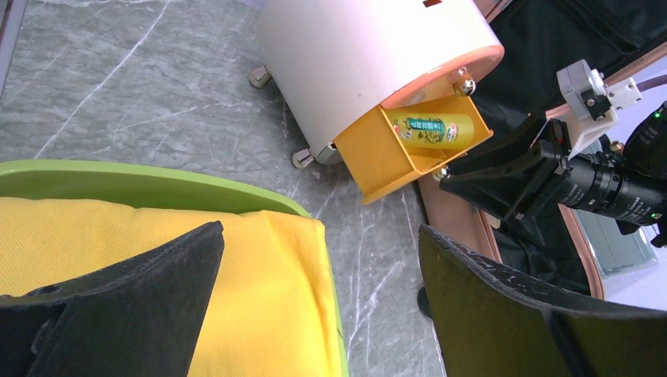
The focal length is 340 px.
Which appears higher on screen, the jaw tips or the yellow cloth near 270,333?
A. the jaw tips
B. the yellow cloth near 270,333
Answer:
A
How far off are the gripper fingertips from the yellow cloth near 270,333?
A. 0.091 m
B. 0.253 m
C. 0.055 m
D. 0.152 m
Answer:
D
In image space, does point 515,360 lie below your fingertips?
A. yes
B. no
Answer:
A
